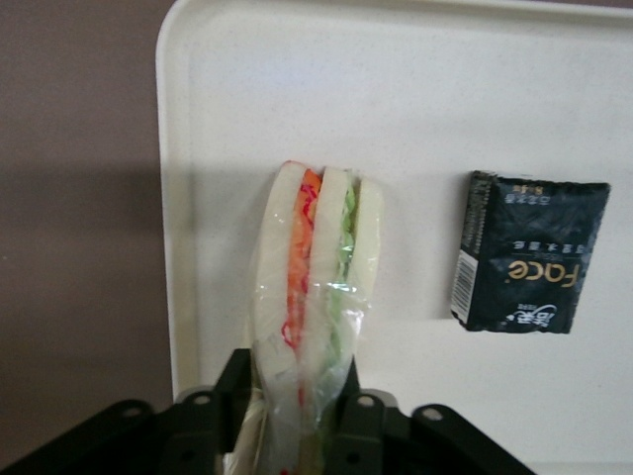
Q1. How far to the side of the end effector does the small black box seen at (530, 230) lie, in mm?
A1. Right: 105 mm

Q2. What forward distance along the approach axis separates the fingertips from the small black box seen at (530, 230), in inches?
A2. 0.5 in

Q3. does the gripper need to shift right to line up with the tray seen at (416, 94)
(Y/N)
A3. Y

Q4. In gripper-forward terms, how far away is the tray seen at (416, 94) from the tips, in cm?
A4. 3.3 cm

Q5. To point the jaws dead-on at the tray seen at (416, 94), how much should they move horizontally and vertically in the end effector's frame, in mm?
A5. Right: 58 mm / up: 117 mm

